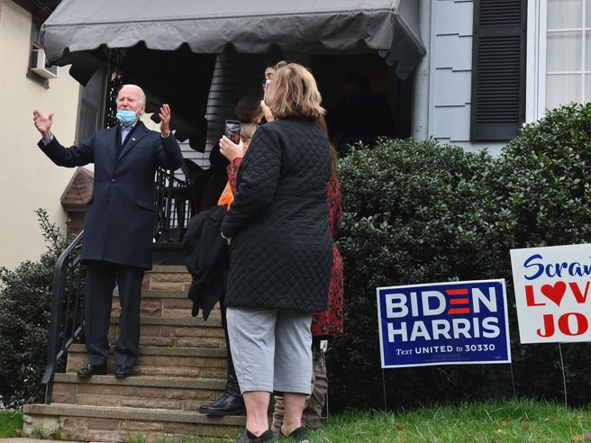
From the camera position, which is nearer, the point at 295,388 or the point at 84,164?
the point at 295,388

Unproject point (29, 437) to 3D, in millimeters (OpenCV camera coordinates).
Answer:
(-1798, 1457, 5789)

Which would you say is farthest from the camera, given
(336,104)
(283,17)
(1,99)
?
(1,99)

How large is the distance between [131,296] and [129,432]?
98 centimetres

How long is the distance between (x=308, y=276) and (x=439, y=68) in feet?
14.3

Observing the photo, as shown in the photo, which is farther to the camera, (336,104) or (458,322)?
(336,104)

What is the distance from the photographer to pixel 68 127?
15834mm

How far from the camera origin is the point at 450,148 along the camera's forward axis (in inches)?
261

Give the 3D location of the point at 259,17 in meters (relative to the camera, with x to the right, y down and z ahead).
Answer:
(-0.30, -1.73, 7.23)

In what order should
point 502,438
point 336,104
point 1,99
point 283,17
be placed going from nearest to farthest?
1. point 502,438
2. point 283,17
3. point 336,104
4. point 1,99

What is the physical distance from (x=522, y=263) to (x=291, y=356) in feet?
6.41

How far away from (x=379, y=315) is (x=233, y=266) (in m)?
1.83

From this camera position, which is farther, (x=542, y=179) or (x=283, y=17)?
(x=283, y=17)

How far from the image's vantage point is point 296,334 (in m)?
4.40

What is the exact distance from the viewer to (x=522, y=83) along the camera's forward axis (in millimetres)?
7826

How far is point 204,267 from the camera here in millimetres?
5229

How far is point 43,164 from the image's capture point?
15.0m

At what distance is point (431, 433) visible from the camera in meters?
4.56

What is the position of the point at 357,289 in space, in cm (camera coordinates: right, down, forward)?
(46, 51, 635)

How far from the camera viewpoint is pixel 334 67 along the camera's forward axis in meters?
12.0

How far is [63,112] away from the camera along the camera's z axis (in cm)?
1568

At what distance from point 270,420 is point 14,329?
3361mm

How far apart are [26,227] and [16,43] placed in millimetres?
3068
